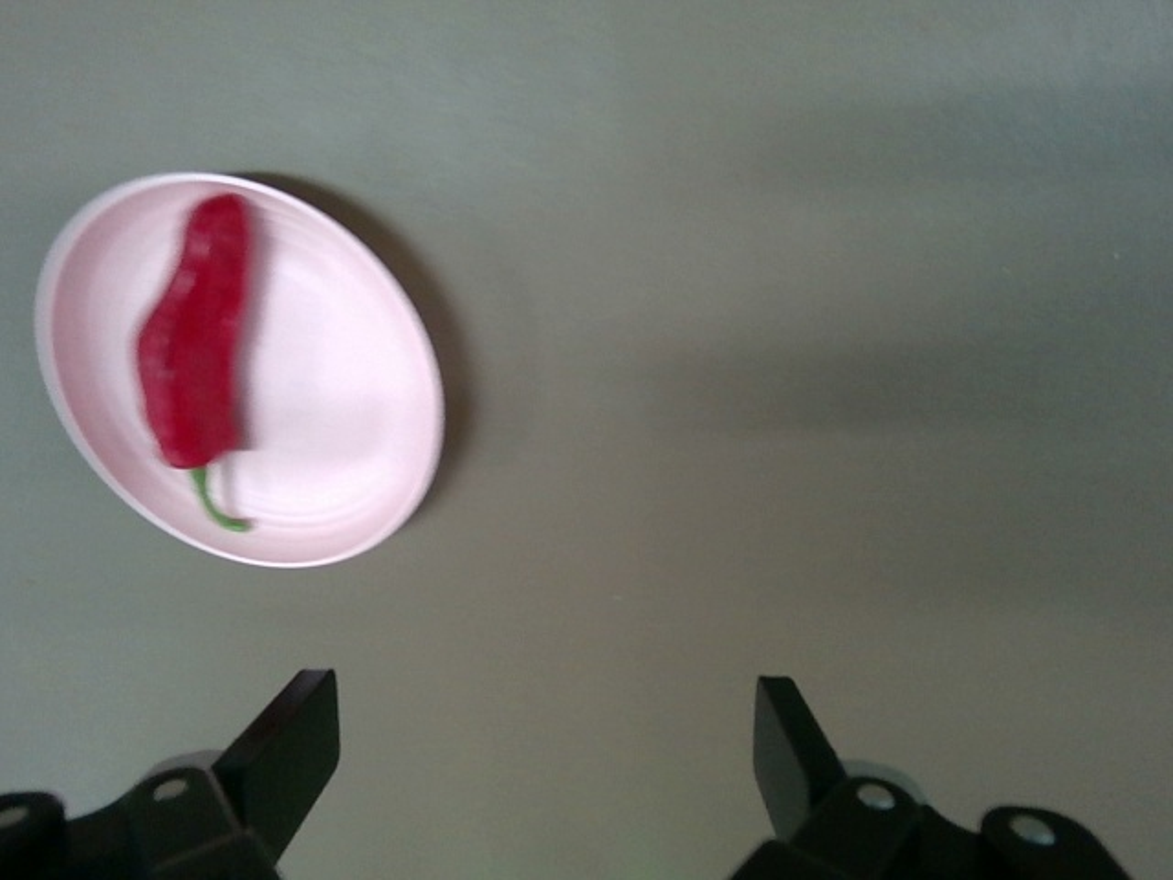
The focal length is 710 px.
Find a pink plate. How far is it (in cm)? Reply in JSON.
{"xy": [332, 472], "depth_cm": 37.2}
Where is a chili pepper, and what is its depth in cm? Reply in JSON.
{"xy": [189, 334], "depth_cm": 32.4}
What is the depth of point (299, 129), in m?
0.311
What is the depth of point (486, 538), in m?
0.387
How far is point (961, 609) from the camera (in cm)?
37.2
